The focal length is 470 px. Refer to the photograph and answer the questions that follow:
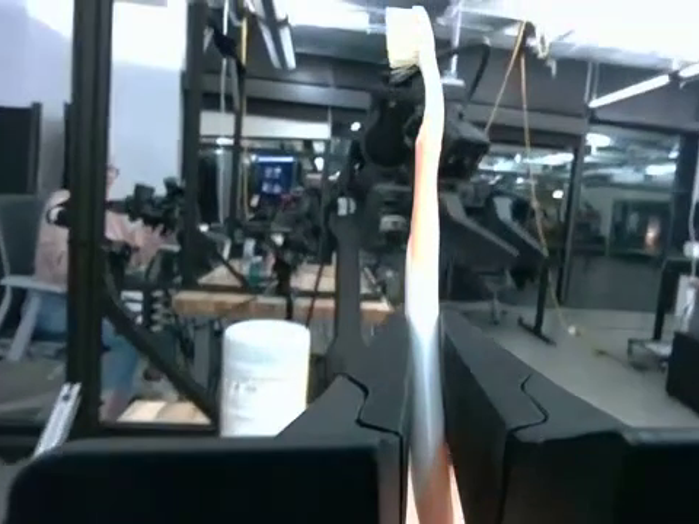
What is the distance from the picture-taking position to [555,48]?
4.829 meters

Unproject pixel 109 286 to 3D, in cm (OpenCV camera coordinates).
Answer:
(-32.6, 3.3, 67.2)

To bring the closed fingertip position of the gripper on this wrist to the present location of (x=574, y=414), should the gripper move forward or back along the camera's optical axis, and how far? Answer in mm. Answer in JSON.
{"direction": "back", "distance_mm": 47}

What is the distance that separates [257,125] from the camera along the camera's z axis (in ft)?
17.005

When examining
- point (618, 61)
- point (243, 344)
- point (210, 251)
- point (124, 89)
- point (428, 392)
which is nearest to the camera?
point (428, 392)

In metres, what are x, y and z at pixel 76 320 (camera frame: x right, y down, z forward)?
(-0.360, 0.078, 0.653)

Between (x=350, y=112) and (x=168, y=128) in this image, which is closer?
(x=168, y=128)

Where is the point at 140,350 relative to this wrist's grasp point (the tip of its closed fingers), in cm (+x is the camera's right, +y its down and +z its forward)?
(-30.3, 10.3, 56.1)

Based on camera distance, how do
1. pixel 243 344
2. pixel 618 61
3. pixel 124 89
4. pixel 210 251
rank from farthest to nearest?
pixel 618 61
pixel 124 89
pixel 210 251
pixel 243 344

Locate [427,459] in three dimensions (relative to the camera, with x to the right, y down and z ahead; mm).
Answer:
(15, 37, 88)

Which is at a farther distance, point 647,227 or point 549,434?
point 647,227

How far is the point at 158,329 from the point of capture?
5.958 feet

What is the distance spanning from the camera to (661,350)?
3894 millimetres

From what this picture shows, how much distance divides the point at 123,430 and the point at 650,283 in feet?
18.901

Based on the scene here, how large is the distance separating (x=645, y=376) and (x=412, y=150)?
4.120 meters

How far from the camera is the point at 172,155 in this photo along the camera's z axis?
3948 mm

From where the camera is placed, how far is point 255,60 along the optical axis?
200.97 inches

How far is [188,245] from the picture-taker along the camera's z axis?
1.950 meters

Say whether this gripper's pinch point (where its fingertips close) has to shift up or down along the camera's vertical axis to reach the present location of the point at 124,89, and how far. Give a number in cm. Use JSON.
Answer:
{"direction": "up", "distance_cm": 140.1}

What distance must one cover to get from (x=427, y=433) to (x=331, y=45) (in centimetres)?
538.1

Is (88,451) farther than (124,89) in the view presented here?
No

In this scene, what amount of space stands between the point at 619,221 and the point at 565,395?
19.208ft

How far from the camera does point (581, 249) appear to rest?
515.2 cm

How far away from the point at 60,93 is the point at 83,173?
3.952 meters

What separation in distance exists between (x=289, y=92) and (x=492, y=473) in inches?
212.98

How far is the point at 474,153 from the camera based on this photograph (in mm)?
406

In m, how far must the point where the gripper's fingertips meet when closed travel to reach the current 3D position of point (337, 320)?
0.613
